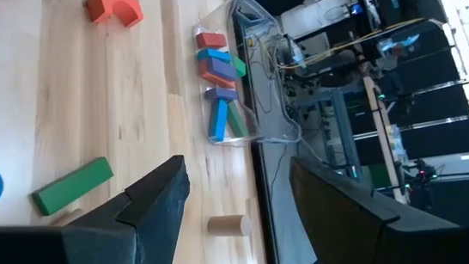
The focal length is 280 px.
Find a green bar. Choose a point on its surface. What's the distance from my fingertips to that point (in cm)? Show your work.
Where the fingertips would meet: pixel (245, 167), depth ≈ 10.9 cm
Green bar: pixel (60, 193), depth ≈ 25.7 cm
Forward = object depth - fingertip depth = 25.7 - 10.9 = 14.8 cm
Right of the fingertips ≈ -15.7 cm
Down from the fingertips ≈ 4.9 cm
Total distance = √(forward² + right² + down²) = √(14.8² + (-15.7)² + 4.9²) = 22.1 cm
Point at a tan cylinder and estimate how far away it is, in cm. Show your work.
Pixel: (230, 225)
Opposite edges: (208, 225), (251, 225)
Apparent size = 251 - 208 = 43 px
True size ≈ 6.6 cm
Depth = focal length · true size / apparent size = 280 · 6.6 / 43 = 43.0 cm
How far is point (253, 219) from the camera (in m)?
0.53
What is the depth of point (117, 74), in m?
0.36
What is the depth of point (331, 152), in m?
3.25
